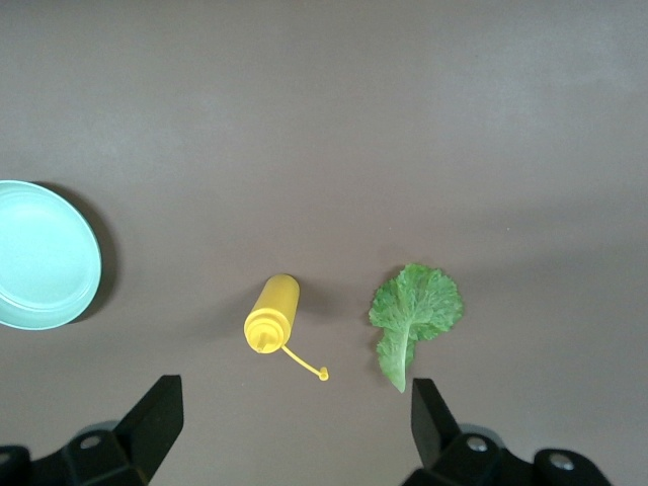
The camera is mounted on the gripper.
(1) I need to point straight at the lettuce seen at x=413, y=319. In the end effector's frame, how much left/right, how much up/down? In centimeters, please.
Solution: Right 12.9 centimetres, down 8.0 centimetres
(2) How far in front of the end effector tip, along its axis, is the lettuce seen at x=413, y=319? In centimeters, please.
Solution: 34.5 centimetres
